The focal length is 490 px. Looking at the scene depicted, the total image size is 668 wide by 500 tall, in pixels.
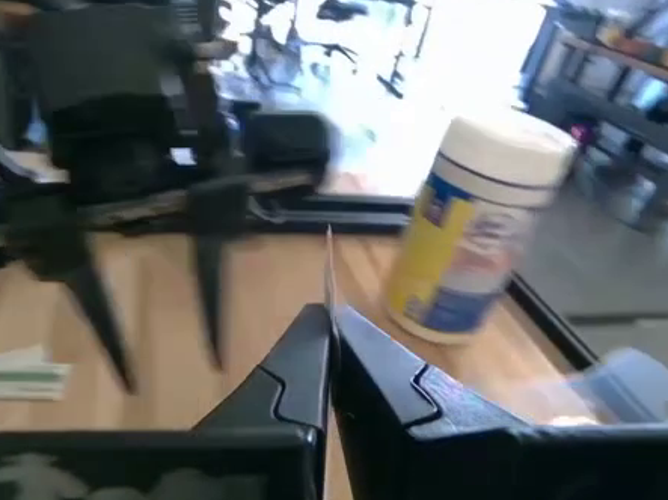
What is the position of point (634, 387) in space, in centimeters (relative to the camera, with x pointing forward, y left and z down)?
(42.5, -24.7, 11.4)

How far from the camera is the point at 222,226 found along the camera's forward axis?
20.9 cm

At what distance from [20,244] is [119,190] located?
0.147ft

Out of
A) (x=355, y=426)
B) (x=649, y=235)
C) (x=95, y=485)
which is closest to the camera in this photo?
(x=95, y=485)

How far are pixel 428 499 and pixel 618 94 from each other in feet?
13.885

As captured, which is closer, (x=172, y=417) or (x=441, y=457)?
(x=441, y=457)

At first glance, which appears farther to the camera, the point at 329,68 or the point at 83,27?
the point at 329,68

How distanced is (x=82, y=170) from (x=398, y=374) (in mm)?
173

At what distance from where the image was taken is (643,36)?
348.0 cm

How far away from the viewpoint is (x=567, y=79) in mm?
3921

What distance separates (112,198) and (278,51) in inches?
166.21

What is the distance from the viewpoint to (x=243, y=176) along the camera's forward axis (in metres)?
0.218

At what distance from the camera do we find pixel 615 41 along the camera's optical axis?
11.511ft

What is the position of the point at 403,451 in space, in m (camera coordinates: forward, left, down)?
(0.064, -0.009, 0.026)

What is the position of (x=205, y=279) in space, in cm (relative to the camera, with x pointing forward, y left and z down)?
(20.2, 5.4, 1.2)

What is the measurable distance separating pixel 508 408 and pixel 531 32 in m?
4.540

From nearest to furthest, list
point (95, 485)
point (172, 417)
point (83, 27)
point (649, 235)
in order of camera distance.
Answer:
point (95, 485)
point (83, 27)
point (172, 417)
point (649, 235)

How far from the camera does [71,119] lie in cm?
16.4

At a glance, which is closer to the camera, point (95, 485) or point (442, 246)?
point (95, 485)

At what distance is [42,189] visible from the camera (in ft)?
0.620

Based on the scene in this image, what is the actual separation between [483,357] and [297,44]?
4107mm

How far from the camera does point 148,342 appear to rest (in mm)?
405

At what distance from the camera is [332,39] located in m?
4.198
